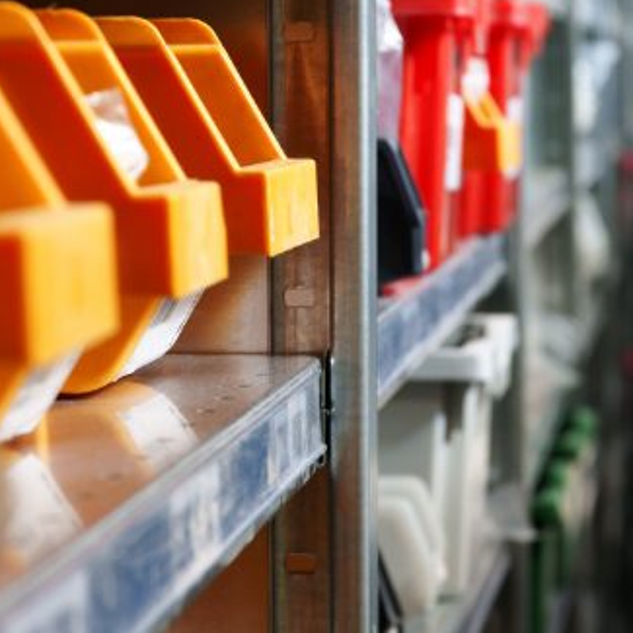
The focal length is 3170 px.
So how far away from us is the small parts bin near (92, 170) in this picture in meters?

1.37

Estimate the camera's range to the red plastic bin near (435, 98). (Unit: meters)

2.01

